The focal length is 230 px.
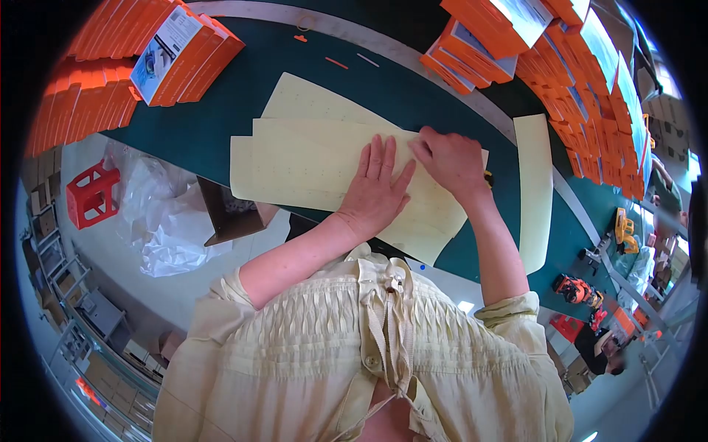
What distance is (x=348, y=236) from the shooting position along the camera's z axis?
0.306 m

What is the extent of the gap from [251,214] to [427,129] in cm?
88.6

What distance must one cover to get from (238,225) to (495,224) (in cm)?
95.3

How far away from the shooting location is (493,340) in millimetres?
154

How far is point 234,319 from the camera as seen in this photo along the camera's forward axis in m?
0.191

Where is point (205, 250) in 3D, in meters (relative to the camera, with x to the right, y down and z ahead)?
(-0.798, 0.097, 0.950)

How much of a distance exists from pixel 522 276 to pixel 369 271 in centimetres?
22.2

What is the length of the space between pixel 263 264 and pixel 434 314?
0.216 metres

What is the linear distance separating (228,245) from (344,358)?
4.369 feet

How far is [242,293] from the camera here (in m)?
0.236

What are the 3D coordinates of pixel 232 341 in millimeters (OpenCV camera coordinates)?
(-108, 91, 148)

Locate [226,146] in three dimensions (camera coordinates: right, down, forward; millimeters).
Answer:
(-230, -145, 312)

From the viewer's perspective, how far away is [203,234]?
87.6 centimetres

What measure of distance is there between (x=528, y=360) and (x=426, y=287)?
131mm

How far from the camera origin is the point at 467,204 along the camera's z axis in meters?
0.276

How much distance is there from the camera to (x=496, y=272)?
265 mm

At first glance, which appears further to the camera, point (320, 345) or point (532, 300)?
point (532, 300)

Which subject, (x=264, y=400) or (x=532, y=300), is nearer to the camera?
(x=264, y=400)

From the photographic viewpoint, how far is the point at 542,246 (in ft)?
1.475

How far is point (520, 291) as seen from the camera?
0.833 feet
